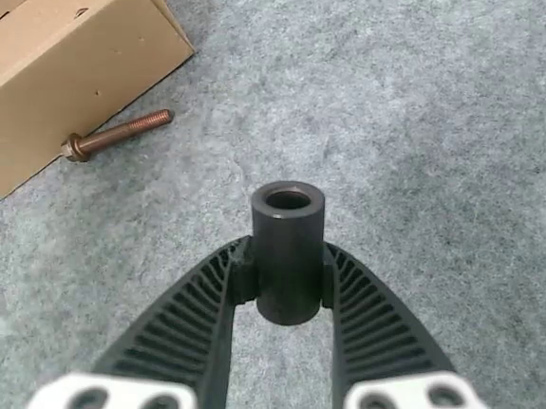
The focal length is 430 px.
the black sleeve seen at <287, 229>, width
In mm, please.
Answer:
19 mm.
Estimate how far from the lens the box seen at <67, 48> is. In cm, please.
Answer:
25.0 cm.
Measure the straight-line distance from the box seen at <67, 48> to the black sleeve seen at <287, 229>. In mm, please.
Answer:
214 mm.
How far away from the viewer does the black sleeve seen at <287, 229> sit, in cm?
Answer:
11.1 cm.
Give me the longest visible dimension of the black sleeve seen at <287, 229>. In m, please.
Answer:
0.042 m.
